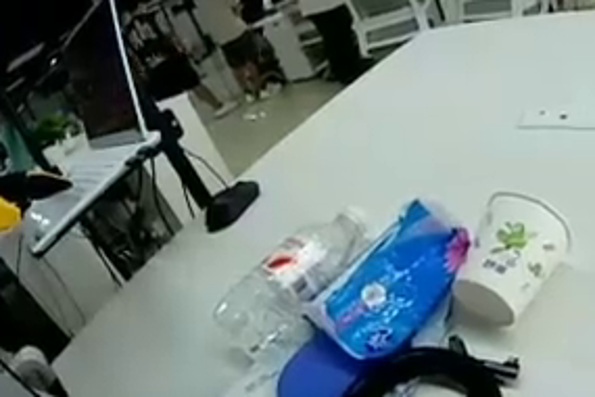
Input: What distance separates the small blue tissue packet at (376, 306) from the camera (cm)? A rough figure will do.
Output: 34 centimetres
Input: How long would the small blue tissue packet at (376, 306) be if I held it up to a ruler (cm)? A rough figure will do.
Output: 13 centimetres
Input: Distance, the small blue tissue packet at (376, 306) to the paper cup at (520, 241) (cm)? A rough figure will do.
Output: 12 centimetres
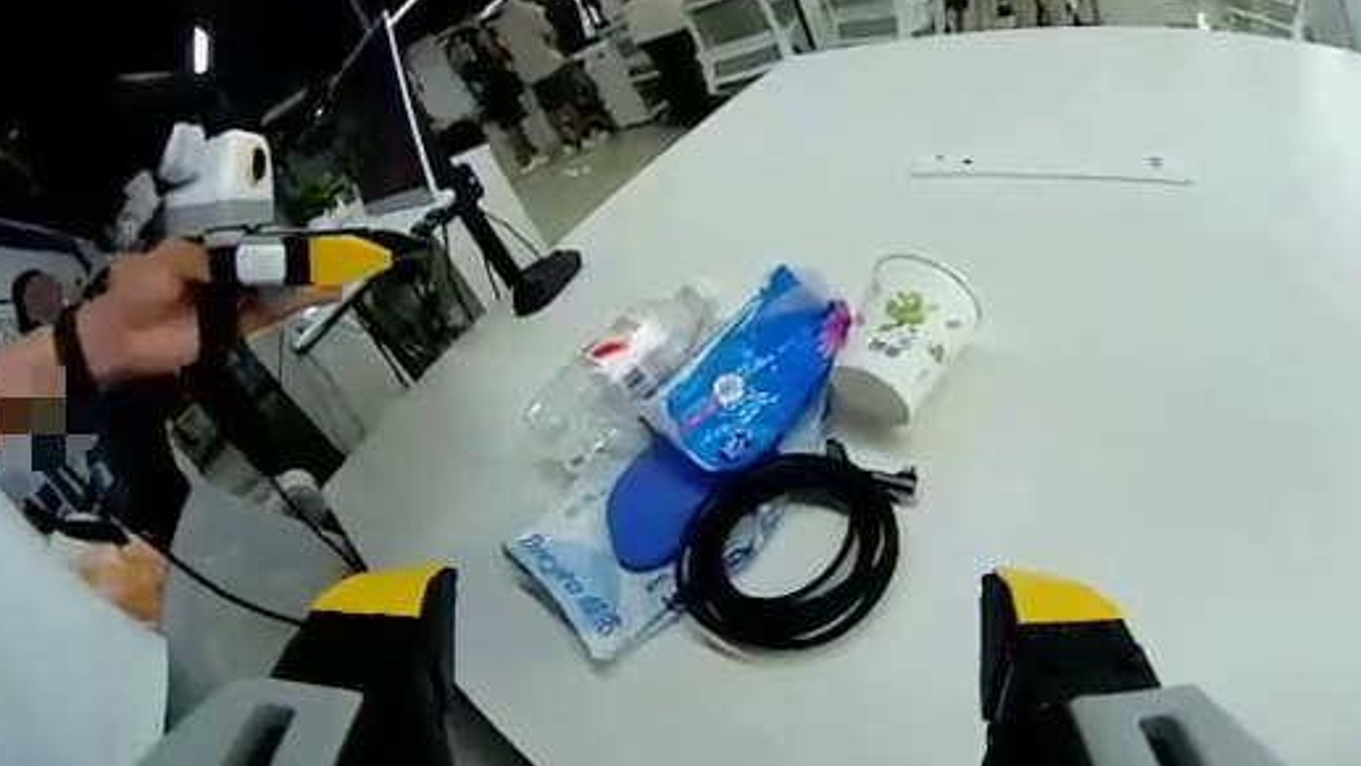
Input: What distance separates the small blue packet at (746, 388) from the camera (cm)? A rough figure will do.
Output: 33 centimetres
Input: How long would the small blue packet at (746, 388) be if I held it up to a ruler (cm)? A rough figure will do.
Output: 13 centimetres
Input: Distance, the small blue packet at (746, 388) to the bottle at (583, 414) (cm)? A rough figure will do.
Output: 13 centimetres
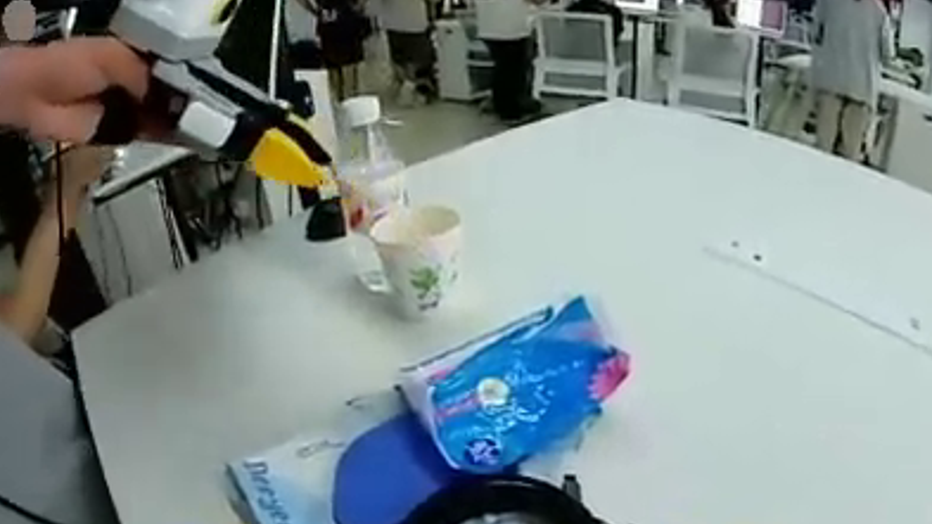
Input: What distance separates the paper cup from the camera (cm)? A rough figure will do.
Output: 39 centimetres
